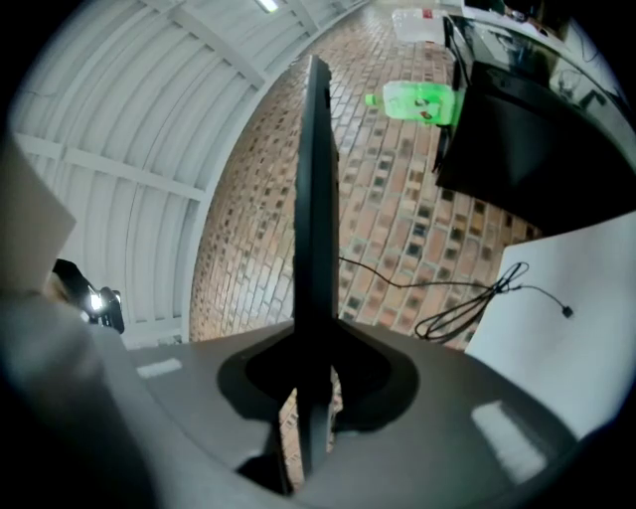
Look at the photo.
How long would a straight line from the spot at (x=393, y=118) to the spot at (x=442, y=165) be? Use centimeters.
Around 39.6 centimeters, point to point.
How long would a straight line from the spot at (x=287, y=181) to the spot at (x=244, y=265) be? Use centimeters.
Around 50.5 centimeters, point to point.
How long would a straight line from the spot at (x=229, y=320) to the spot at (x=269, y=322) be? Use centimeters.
Around 37.9 centimeters, point to point.
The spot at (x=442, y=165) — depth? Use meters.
About 0.308 meters.
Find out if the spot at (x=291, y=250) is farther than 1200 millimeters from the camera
nope
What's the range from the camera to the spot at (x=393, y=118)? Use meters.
Estimated at 0.495 meters.
